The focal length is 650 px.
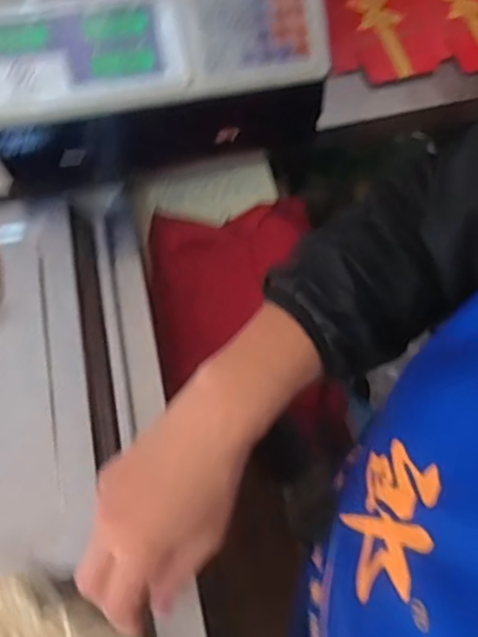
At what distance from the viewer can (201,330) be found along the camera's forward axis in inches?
30.94

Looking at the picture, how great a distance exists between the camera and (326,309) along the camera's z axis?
38.3 cm

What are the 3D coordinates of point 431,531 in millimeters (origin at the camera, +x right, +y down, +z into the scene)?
(76, 82, 254)

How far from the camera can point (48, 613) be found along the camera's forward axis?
1.673 ft

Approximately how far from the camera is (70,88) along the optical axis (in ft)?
1.962

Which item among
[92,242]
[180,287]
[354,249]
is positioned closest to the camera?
[354,249]

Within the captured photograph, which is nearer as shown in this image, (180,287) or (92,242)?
(92,242)

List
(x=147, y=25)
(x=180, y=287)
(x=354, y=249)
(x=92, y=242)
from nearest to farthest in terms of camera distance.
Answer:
1. (x=354, y=249)
2. (x=147, y=25)
3. (x=92, y=242)
4. (x=180, y=287)

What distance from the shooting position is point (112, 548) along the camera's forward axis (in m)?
0.382

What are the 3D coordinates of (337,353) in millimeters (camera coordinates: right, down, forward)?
(60, 20, 385)

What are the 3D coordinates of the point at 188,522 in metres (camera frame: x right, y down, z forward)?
(-0.025, 0.110, 0.377)

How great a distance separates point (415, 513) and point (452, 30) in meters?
0.687

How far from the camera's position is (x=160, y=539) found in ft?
1.229

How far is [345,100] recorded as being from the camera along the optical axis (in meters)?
0.744

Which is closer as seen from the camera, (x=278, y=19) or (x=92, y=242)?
(x=278, y=19)

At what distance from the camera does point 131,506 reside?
37.9 cm

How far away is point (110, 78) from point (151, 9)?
0.238 feet

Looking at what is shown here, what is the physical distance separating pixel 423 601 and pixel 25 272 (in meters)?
0.525

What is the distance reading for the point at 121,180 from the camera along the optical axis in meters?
0.751

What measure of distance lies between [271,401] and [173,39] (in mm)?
370

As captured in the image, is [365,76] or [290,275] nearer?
[290,275]

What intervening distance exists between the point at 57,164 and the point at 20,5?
0.546ft

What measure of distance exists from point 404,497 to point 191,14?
0.482 metres
